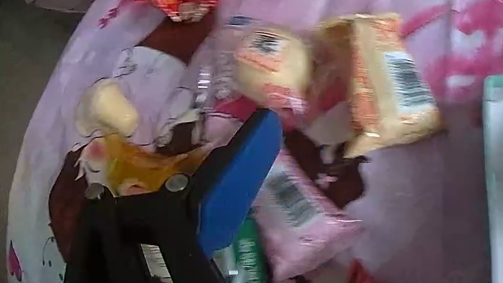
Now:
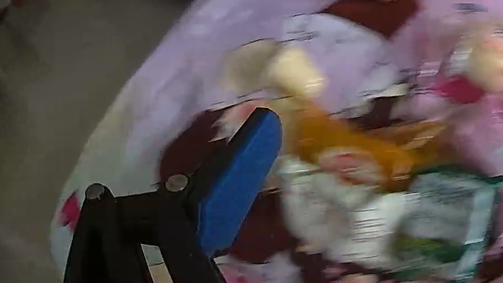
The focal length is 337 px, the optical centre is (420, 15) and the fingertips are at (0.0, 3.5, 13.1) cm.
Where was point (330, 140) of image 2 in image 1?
[124, 173]
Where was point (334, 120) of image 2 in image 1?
[143, 152]
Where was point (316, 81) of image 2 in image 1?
[129, 116]
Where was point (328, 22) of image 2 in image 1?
[143, 54]
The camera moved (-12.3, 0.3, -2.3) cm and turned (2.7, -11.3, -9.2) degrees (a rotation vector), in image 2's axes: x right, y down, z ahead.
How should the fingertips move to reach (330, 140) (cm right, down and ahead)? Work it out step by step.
Match in image 1: (124, 173)
Lens distortion: too large to triangulate
Depth: about 19.2 cm
Right of the camera: about -5.5 cm
Down from the camera: about 7.7 cm
Offset = (right, down, depth) - fingertips = (-5.5, 7.7, 19.2) - (0.0, 3.5, 13.1) = (-5.5, 4.2, 6.1) cm
Would the fingertips close on that exact spot? no
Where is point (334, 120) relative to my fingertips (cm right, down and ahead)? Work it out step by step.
Match in image 1: (143, 152)
Lens distortion: too large to triangulate
Depth: about 20.7 cm
Right of the camera: about -5.6 cm
Down from the camera: about 6.8 cm
Offset = (right, down, depth) - fingertips = (-5.6, 6.8, 20.7) - (0.0, 3.5, 13.1) = (-5.6, 3.3, 7.6) cm
Would the fingertips close on that exact spot? no
